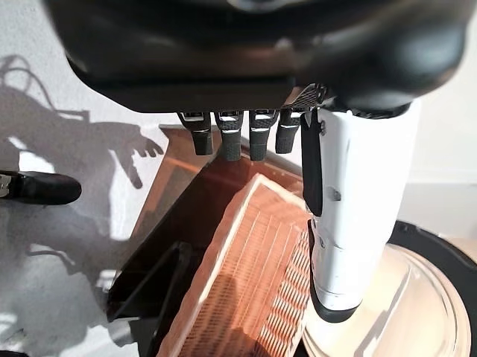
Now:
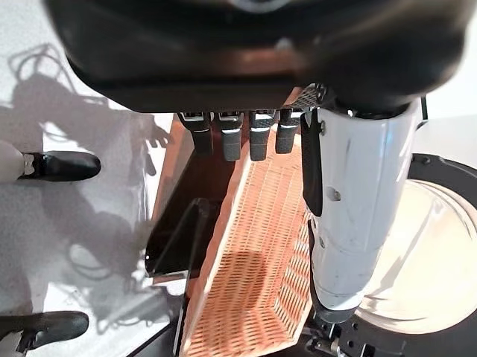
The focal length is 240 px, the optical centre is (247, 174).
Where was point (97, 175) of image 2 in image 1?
[74, 201]
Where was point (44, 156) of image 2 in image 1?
[22, 177]
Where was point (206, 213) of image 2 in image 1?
[187, 260]
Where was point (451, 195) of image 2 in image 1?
[426, 264]
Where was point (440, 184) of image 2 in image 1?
[415, 251]
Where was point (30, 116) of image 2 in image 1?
[17, 133]
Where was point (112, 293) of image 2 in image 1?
[62, 336]
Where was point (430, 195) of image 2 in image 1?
[406, 261]
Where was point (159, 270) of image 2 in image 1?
[122, 314]
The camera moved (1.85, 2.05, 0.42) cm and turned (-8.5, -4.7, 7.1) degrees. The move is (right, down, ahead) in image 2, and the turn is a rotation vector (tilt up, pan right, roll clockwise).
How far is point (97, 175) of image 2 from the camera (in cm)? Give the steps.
Match in image 1: (74, 201)
Lens distortion: small
With the camera's turn undone = (74, 201) rotated by (8.5, 4.7, -7.1) degrees = (106, 184)
Parallax in x = 106 − 97 = 9 px, too small to triangulate
Depth by eye ≈ 54.9 cm
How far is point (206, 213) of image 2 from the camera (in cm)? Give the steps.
Match in image 1: (187, 260)
Lens distortion: small
With the camera's turn undone = (187, 260) rotated by (8.5, 4.7, -7.1) degrees = (218, 226)
Parallax in y = 226 − 213 = 13 px
Pixels from centre = 226 − 174 = 52 px
Depth = (focal length × move down − pixels from centre × move ahead) ÷ parallax = (240 × 2.05 − 52 × 0.42) ÷ 13 = (492 − 21.84) ÷ 13 = 470.16 ÷ 13 = 36.2 cm
